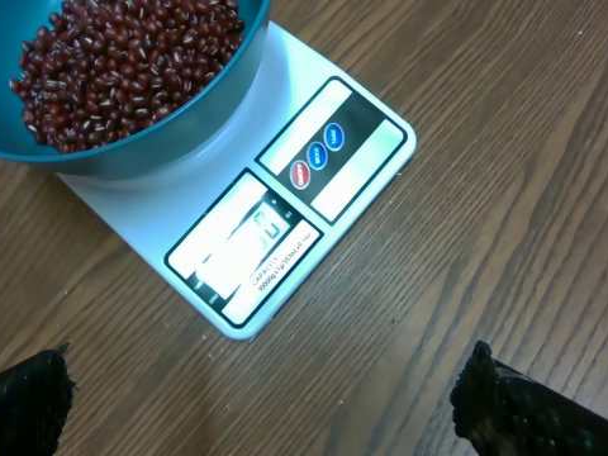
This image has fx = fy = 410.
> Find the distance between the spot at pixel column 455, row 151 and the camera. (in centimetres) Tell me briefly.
I'd estimate 24.6 centimetres.
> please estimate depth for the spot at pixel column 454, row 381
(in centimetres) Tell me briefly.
Looks like 21.6 centimetres.
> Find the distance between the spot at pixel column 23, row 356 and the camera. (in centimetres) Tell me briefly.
Roughly 22.1 centimetres.
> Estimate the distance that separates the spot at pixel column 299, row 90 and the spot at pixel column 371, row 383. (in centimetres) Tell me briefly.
Straight line: 16.3 centimetres.
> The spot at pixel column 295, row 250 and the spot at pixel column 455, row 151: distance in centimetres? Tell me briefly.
They're about 11.1 centimetres apart.
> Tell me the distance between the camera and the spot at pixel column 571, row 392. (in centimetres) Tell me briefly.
Its depth is about 21.4 centimetres.
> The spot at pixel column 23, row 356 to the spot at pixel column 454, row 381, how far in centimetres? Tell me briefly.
That's roughly 23.7 centimetres.
